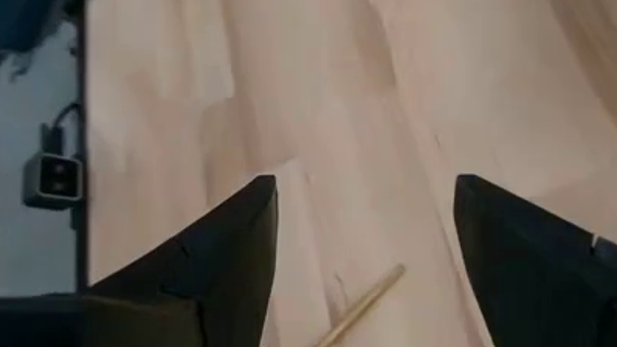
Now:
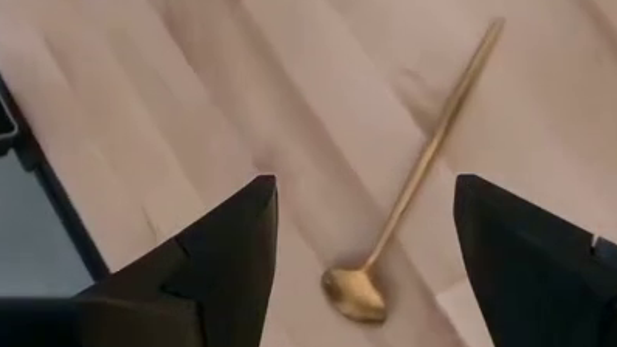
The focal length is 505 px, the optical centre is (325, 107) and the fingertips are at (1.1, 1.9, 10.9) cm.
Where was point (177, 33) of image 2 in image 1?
[208, 178]
